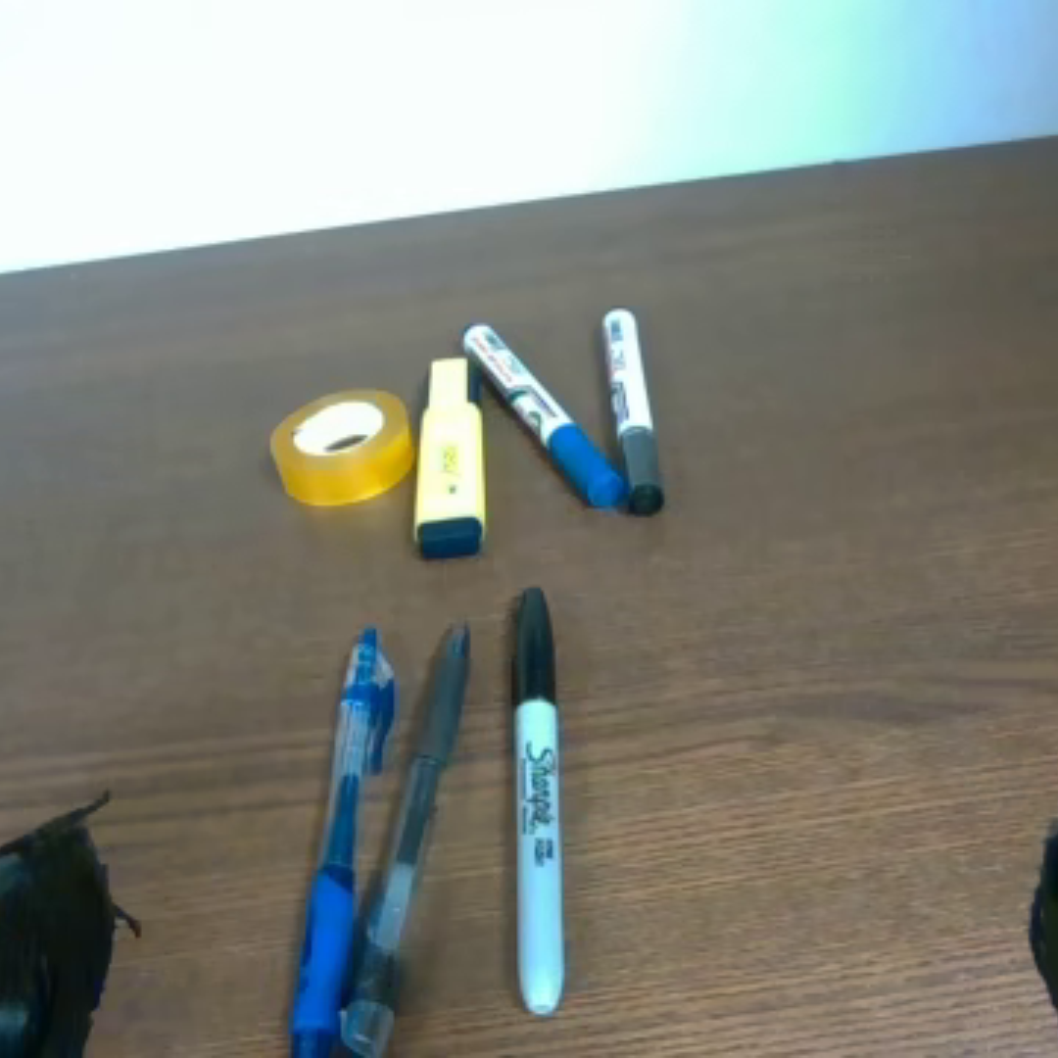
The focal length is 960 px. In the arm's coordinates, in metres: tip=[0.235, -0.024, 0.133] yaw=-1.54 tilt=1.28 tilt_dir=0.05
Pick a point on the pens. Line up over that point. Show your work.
Pens: at (539, 915)
Going straight down, the gripper lands: below the image
Offset right in the image ~ -0.021 m
Offset up in the image ~ 0.066 m
Image right, in the arm's axes = (cos(yaw), sin(yaw)) = (cos(-1.54), sin(-1.54)) = (0.031, -1.000)
Image up, in the arm's axes = (-sin(yaw), cos(yaw)) = (1.000, 0.031)
Move = offset right * image right + offset up * image up = -0.021 * (0.031, -1.000) + 0.066 * (1.000, 0.031) = (0.065, 0.023) m
Target = tip + move = (0.235, -0.024) + (0.065, 0.023) = (0.300, -0.001) m
Distance to move = sqrt(0.065**2 + 0.023**2) = 0.069 m
Already lined up (within 0.02 m)? 0.069 >= 0.02, so no
